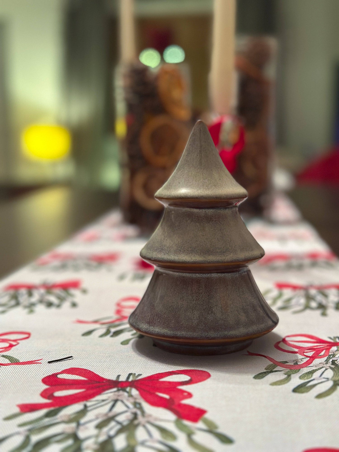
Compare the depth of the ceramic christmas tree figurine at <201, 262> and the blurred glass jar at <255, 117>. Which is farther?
the blurred glass jar

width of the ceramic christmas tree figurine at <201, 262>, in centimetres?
7.3 centimetres

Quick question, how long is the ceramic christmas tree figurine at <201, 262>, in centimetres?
14.2 centimetres

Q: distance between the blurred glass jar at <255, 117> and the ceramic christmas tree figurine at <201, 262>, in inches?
24.6 inches

